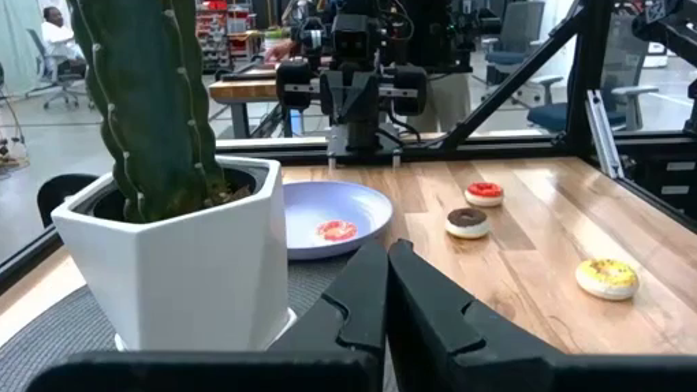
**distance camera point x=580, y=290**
389 mm

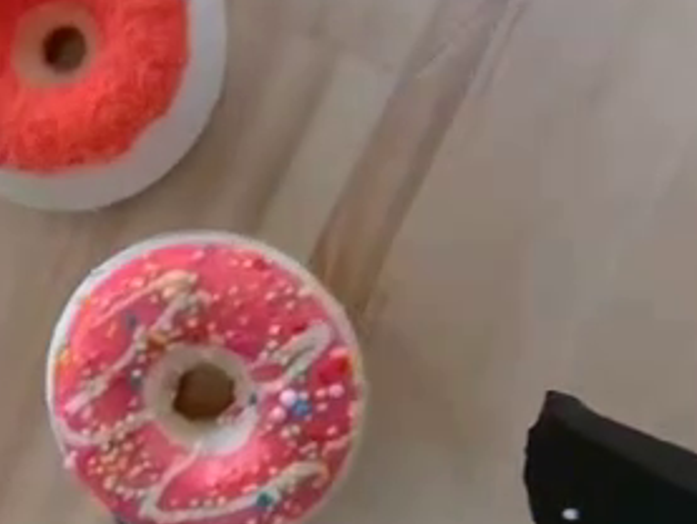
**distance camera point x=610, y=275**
146 mm

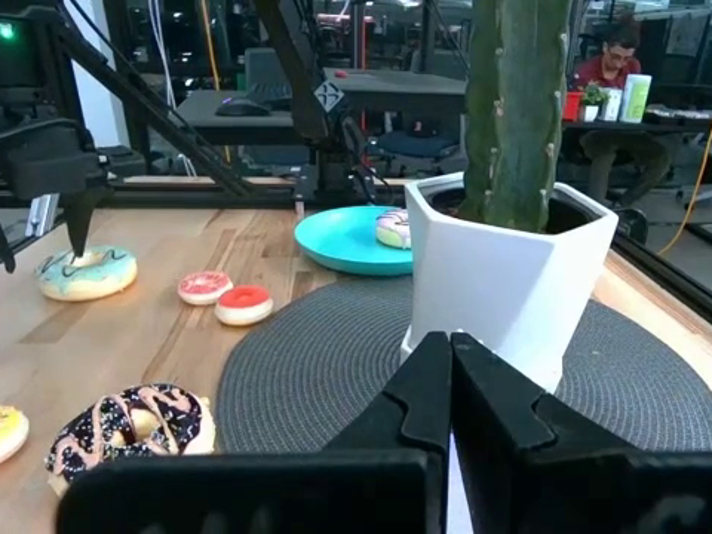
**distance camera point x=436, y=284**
318 mm

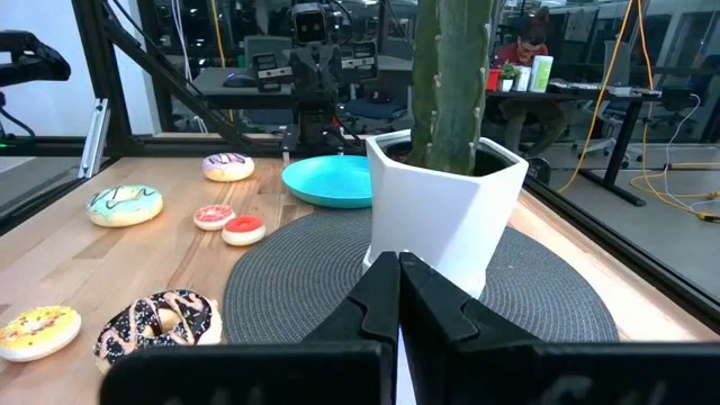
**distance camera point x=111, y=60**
617 mm

